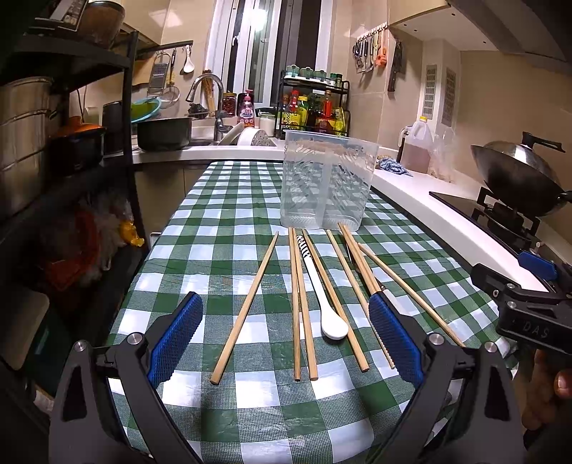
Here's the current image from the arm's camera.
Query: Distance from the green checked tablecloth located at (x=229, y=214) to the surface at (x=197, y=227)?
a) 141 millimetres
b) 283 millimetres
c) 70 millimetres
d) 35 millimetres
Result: c) 70 millimetres
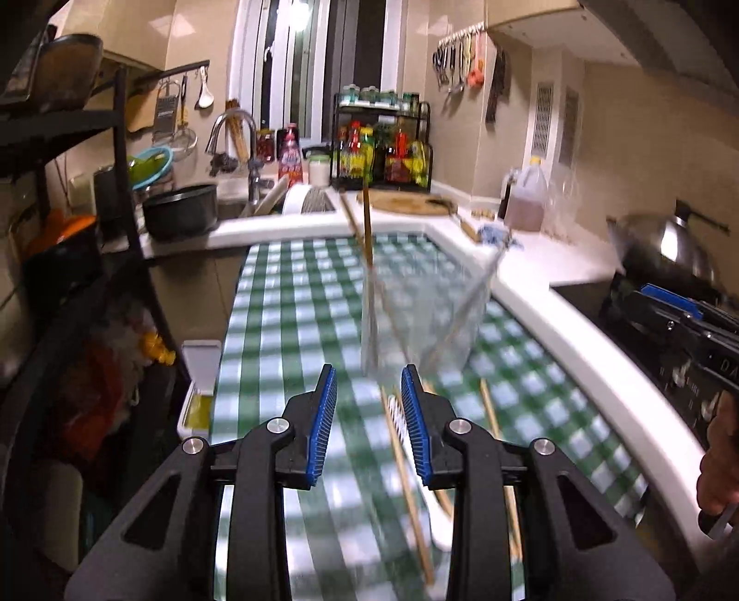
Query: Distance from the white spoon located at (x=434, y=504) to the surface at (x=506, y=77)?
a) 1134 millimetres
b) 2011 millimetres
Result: a) 1134 millimetres
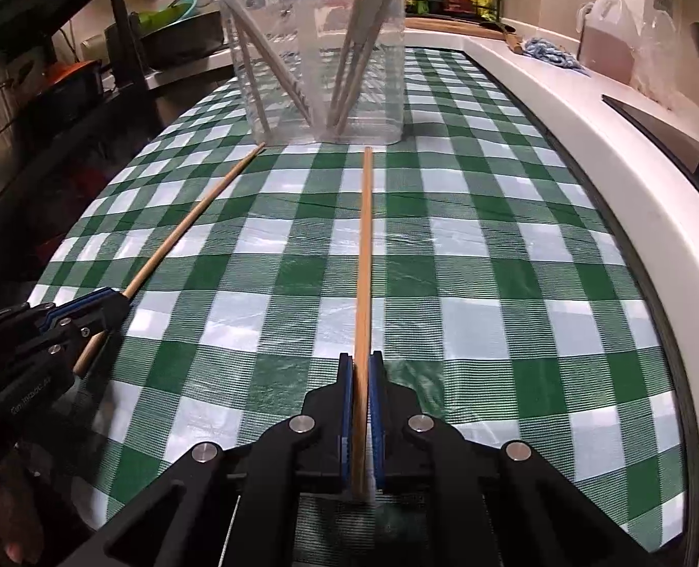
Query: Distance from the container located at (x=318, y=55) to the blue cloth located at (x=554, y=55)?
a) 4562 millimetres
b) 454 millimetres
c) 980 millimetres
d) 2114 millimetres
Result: b) 454 millimetres
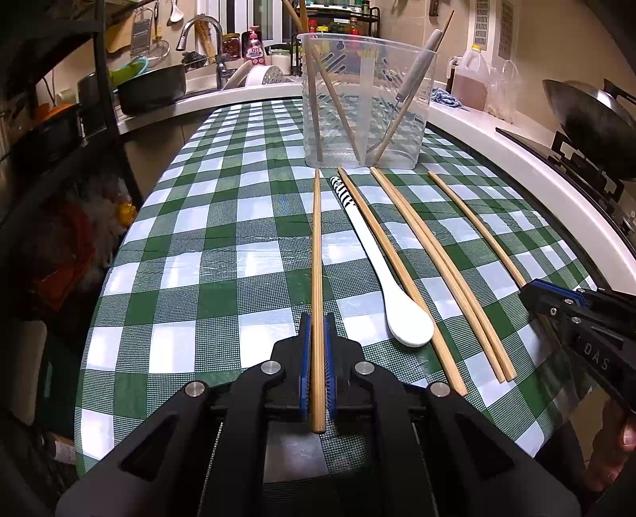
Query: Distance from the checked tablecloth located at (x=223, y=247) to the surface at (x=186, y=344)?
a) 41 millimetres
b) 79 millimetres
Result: b) 79 millimetres
